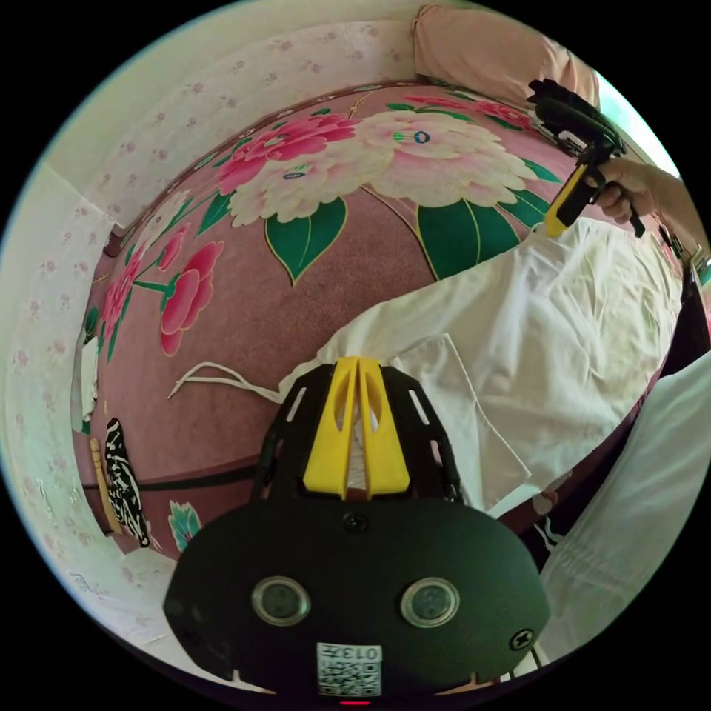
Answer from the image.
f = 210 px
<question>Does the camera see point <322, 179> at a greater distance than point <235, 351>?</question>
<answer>yep</answer>
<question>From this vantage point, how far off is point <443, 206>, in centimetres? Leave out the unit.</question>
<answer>23.4</answer>
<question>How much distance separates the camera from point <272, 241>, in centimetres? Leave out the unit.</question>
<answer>28.2</answer>
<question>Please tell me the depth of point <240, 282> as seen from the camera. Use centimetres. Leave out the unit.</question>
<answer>27.4</answer>
